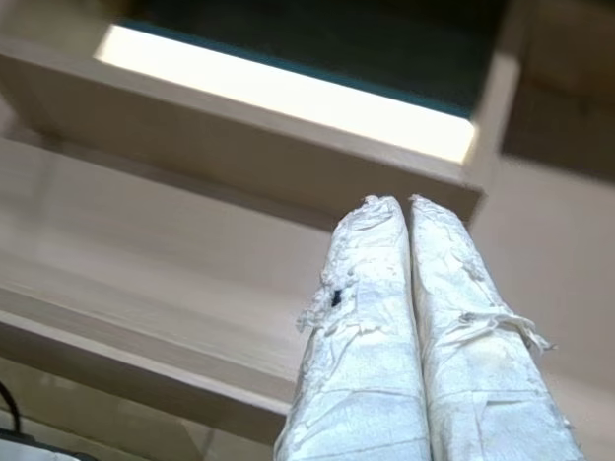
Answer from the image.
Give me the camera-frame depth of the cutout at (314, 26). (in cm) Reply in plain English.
Maybe 71.8 centimetres.

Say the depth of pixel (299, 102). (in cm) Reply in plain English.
Pixel (299, 102) sits about 67.3 centimetres away.

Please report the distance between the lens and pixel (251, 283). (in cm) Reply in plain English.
Maybe 55.5 centimetres.

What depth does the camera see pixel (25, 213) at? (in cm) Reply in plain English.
58.7 centimetres or so.

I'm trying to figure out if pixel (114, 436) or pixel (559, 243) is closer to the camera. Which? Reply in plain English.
Pixel (559, 243), by the look of it.

